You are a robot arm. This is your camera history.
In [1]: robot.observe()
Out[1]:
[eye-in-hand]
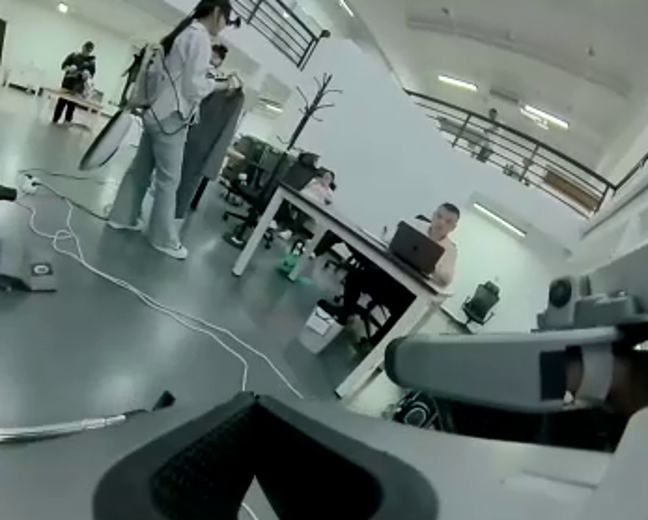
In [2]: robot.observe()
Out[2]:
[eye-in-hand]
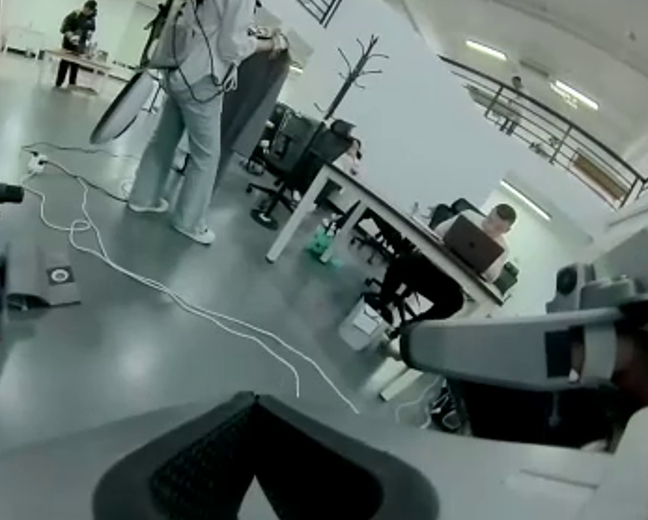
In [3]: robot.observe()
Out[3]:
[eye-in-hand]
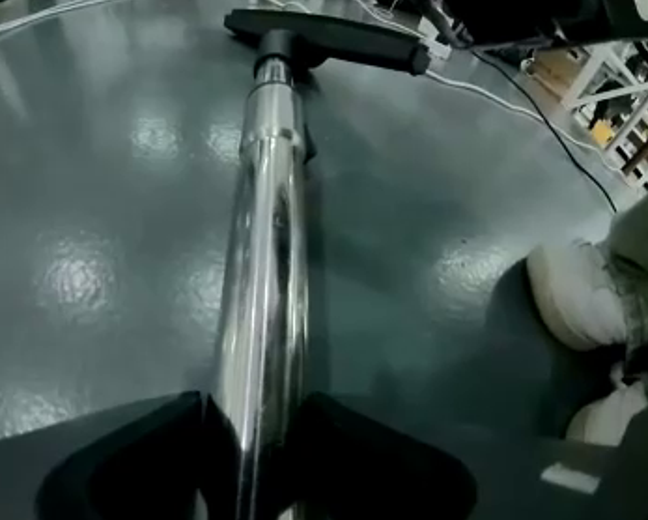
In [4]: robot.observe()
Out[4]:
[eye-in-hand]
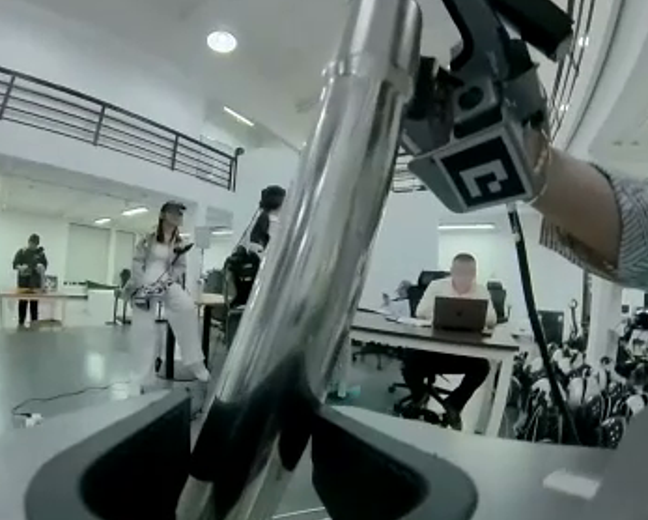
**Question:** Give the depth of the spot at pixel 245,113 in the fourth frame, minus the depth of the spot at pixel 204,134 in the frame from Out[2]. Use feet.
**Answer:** 17.2ft.

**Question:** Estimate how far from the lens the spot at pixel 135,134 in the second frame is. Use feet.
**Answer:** ~7.9ft.

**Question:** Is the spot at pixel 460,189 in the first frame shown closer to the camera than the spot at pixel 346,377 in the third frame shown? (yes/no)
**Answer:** No.

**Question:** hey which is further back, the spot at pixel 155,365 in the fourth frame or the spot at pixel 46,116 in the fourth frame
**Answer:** The spot at pixel 46,116 in the fourth frame.

